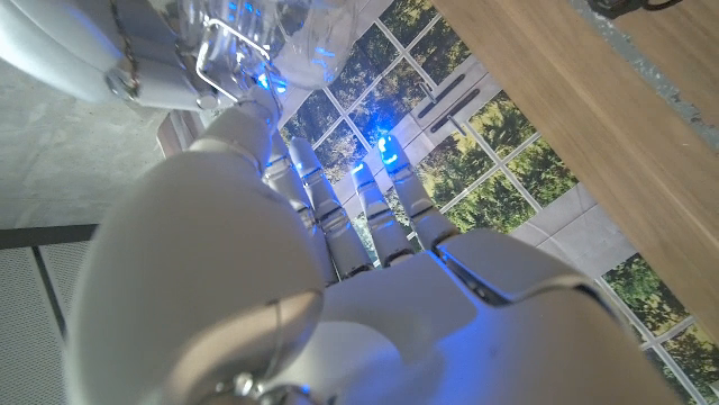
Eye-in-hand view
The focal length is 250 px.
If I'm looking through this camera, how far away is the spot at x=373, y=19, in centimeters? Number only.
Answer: 63.1
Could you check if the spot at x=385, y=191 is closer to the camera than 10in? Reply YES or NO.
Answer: NO
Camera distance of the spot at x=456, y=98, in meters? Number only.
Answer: 0.561
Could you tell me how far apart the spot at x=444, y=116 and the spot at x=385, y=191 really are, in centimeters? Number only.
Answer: 20.4
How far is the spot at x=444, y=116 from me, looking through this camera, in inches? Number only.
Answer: 22.4
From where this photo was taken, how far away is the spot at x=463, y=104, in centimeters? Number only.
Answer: 55.6
